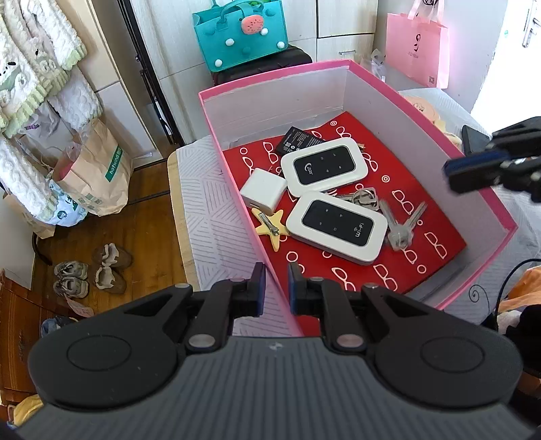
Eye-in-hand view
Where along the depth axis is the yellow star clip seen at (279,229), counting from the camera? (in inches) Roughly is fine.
10
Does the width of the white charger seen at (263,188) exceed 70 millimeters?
No
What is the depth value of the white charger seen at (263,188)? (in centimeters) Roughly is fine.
27
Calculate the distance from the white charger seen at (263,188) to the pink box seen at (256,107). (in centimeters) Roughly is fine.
11
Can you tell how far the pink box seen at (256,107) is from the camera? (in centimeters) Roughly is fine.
30
